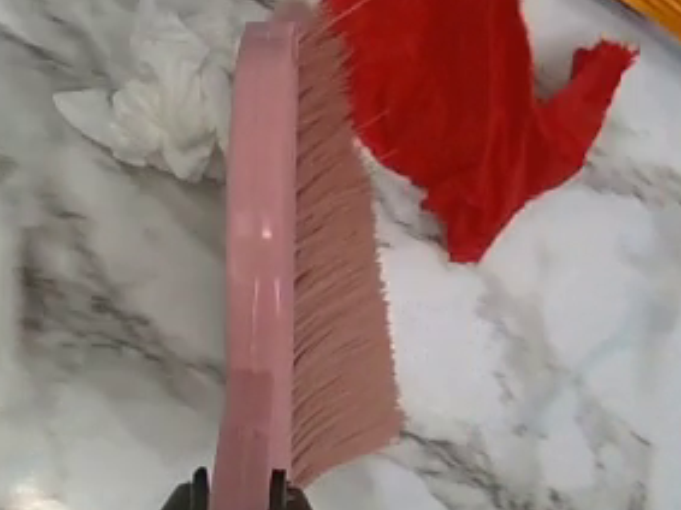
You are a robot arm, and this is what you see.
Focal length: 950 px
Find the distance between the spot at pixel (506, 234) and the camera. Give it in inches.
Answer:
10.7 in
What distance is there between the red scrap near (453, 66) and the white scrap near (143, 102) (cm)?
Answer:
8.1 cm
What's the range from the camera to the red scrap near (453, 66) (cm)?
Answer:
25.7 cm
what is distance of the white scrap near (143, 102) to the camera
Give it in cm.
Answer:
23.8 cm
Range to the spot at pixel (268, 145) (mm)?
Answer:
170 mm
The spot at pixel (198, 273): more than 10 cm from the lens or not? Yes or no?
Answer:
yes
